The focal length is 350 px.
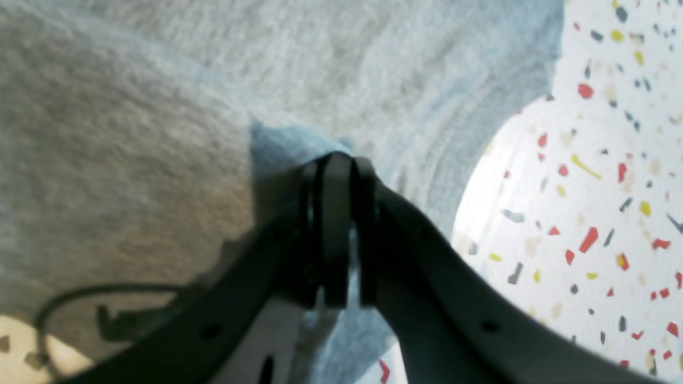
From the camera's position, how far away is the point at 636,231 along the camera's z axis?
24.8 centimetres

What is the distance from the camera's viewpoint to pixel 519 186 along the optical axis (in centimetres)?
21.8

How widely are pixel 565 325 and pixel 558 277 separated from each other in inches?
1.18

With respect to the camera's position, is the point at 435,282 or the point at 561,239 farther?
the point at 561,239

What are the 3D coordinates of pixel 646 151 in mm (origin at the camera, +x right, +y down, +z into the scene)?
(231, -31, 262)

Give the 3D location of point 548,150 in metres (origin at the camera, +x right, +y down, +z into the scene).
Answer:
(0.137, -0.027, 0.230)

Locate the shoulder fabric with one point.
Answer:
(129,118)

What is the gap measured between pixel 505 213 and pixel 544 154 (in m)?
0.05

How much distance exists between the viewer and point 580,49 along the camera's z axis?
0.816 ft

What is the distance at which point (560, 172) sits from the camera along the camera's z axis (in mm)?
231

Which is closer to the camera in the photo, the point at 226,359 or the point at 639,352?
the point at 226,359

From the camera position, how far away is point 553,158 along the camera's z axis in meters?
0.23

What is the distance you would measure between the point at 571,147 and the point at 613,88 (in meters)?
0.07

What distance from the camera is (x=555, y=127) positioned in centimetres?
23.4

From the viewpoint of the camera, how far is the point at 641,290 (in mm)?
244

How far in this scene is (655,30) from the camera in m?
0.28

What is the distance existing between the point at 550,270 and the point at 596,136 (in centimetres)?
10.6
